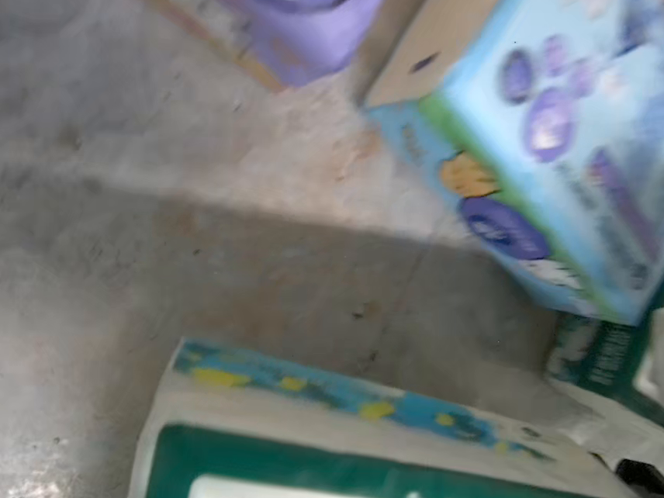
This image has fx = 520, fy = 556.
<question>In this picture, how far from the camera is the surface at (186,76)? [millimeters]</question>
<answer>180 mm.</answer>
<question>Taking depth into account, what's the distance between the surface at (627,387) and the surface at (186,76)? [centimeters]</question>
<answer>21.0 cm.</answer>
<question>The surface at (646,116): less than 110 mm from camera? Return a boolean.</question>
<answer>False</answer>
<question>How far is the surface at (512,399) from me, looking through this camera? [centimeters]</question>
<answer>25.9 cm.</answer>
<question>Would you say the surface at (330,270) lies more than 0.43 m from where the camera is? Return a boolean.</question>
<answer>False</answer>
